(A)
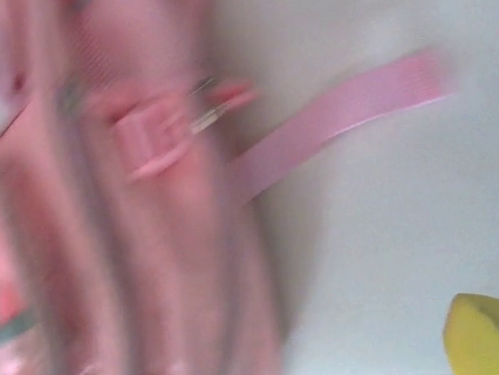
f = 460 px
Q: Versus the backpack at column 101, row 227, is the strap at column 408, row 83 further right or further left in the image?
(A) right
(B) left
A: A
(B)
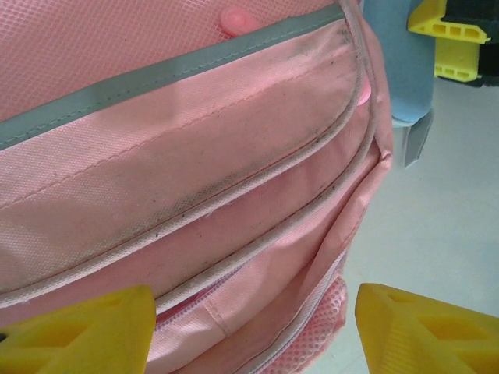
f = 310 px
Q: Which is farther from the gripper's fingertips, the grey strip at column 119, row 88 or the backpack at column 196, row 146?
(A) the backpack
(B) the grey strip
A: B
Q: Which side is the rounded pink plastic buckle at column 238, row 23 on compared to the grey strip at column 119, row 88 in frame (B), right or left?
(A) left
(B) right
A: B
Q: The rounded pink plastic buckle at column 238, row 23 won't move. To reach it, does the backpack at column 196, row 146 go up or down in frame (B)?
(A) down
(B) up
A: B
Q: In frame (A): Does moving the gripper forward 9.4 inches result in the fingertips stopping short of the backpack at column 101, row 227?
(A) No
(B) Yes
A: A
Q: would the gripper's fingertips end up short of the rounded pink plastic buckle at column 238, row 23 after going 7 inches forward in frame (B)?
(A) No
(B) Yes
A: A
